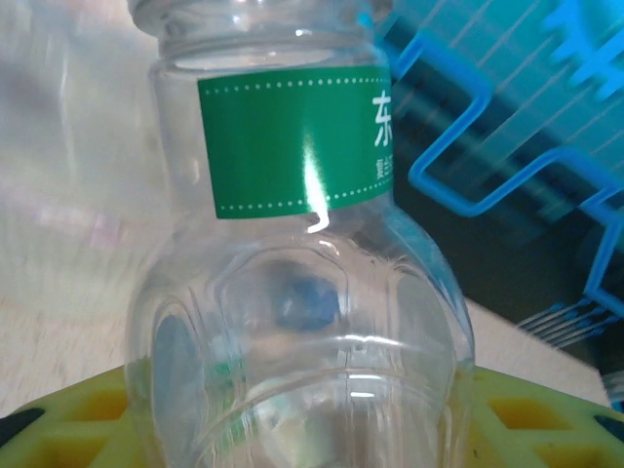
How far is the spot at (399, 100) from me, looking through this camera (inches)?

About 17.6in

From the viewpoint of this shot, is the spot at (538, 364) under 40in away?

Yes

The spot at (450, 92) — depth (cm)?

About 42.9cm

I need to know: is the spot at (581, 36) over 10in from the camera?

Yes

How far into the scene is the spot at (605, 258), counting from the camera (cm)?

About 56.3cm

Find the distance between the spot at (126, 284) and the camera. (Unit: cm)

About 30.0cm

